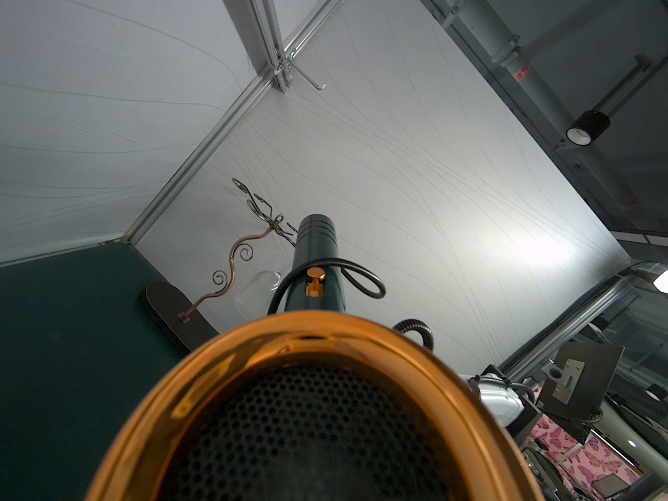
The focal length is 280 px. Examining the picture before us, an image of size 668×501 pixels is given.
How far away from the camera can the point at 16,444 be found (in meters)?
0.294

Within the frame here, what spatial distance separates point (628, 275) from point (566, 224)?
20.5 centimetres

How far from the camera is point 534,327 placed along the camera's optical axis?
0.865 metres

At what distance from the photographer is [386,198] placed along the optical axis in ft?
2.554

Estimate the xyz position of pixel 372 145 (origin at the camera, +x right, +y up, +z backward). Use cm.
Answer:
(9.9, 26.3, -75.5)

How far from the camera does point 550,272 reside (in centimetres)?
84.2

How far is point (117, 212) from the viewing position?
603 mm

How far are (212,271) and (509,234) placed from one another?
2.728ft

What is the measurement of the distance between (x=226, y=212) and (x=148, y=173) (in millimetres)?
208

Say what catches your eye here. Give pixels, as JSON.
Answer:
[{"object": "copper switch", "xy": [315, 278]}]

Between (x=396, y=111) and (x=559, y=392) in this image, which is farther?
(x=559, y=392)

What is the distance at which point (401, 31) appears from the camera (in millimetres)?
714

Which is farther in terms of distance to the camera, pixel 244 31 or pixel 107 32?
pixel 244 31

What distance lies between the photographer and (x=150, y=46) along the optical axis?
364mm

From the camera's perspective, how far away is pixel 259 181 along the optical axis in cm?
74.8

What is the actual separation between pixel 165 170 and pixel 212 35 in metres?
0.333

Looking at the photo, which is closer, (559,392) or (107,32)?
(107,32)

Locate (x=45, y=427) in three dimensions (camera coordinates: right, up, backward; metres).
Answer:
(-0.359, -0.206, -0.324)
